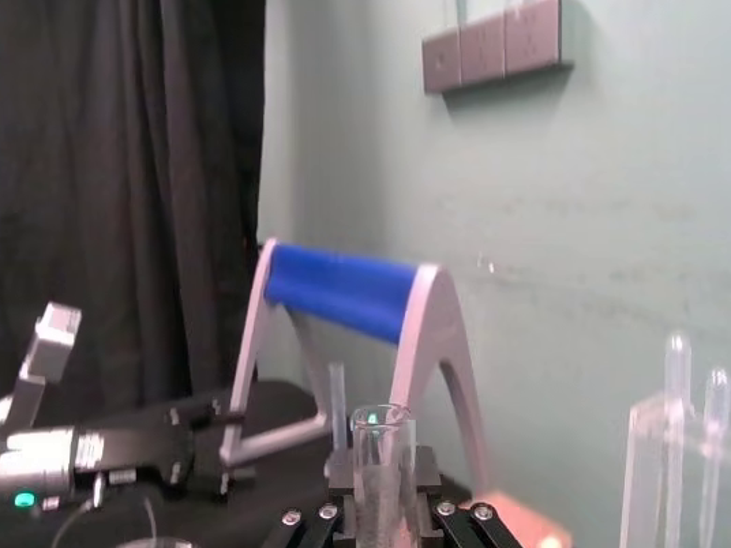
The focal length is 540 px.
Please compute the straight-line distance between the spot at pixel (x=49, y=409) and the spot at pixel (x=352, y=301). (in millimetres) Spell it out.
nine hundred eighty-one millimetres
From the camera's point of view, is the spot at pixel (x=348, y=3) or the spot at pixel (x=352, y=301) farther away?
the spot at pixel (x=348, y=3)
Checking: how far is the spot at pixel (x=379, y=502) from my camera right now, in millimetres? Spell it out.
one hundred forty-eight millimetres
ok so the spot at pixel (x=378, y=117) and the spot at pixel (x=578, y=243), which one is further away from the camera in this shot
the spot at pixel (x=378, y=117)
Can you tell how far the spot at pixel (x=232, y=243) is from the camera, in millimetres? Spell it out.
one thousand forty-one millimetres
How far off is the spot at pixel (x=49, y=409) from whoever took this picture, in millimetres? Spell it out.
one thousand one hundred sixty-four millimetres
